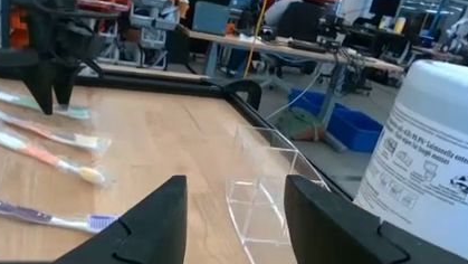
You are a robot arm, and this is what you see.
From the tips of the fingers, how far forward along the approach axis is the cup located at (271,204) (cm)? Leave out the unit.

28.7

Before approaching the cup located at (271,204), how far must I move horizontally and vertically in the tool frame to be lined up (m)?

0.077 to the right / 0.188 down

